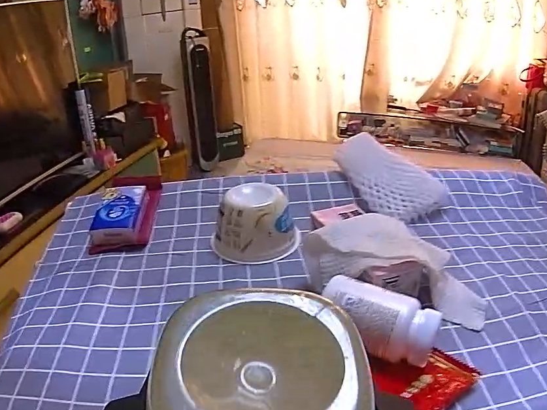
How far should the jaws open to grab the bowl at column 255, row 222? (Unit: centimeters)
7.5 centimeters

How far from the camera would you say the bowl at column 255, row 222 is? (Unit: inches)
14.8 inches

